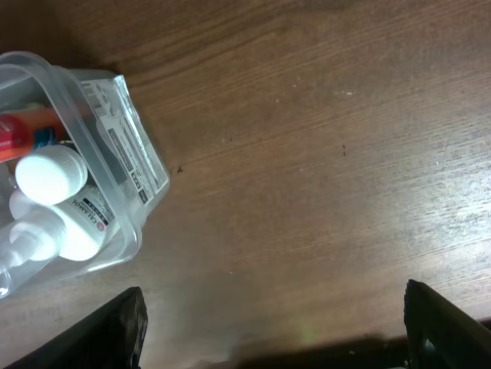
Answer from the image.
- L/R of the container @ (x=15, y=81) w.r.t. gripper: left
